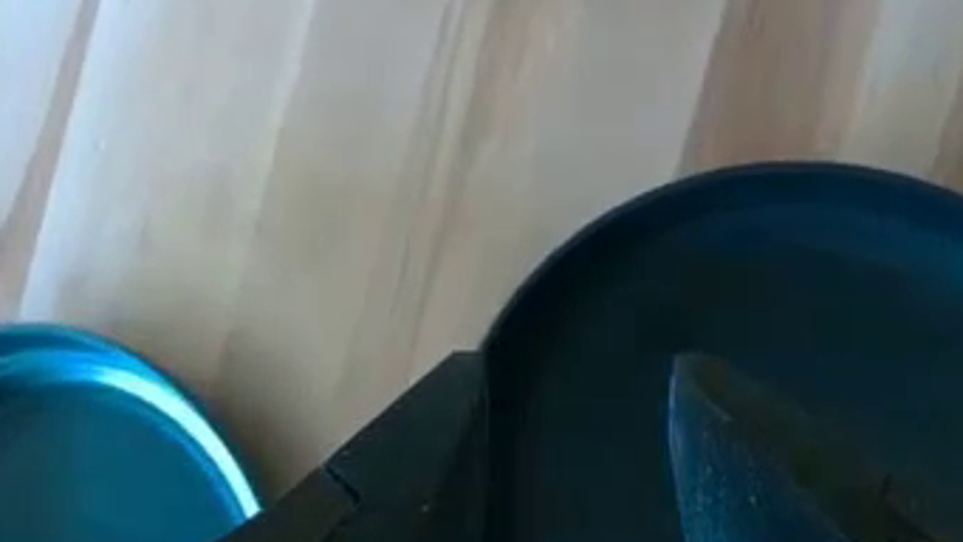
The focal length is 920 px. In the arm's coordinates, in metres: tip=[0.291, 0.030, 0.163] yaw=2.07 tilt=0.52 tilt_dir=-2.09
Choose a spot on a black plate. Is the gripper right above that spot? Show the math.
Black plate: pixel (848, 280)
Going straight down, the gripper lands at: (709, 347)
Gap right in the image ≈ 0.040 m
Gap up in the image ≈ 0.019 m
Image right, in the arm's axes = (cos(yaw), sin(yaw)) = (cos(2.07), sin(2.07)) = (-0.479, 0.878)
Image up, in the arm's axes = (-sin(yaw), cos(yaw)) = (-0.878, -0.479)
Move = gap right * image right + gap up * image up = 0.040 * (-0.479, 0.878) + 0.019 * (-0.878, -0.479) = (-0.036, 0.026) m
Target = tip + move = (0.291, 0.030) + (-0.036, 0.026) = (0.255, 0.056) m
Length of the move = sqrt((-0.036)^2 + 0.026^2) = 0.044 m
Lined up (within 0.02 m)? 0.044 >= 0.02, so no
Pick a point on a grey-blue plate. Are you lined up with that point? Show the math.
Grey-blue plate: pixel (38, 458)
Going straight down, the gripper lands at: (709, 347)
Gap right in the image ≈ -0.237 m
Gap up in the image ≈ -0.042 m
Image right, in the arm's axes = (cos(yaw), sin(yaw)) = (cos(2.07), sin(2.07)) = (-0.479, 0.878)
Image up, in the arm's axes = (-sin(yaw), cos(yaw)) = (-0.878, -0.479)
Move = gap right * image right + gap up * image up = -0.237 * (-0.479, 0.878) + (-0.042) * (-0.878, -0.479) = (0.150, -0.188) m
Target = tip + move = (0.291, 0.030) + (0.150, -0.188) = (0.441, -0.158) m
Length of the move = sqrt(0.150^2 + (-0.188)^2) = 0.241 m
Lined up (within 0.02 m)? 0.241 >= 0.02, so no
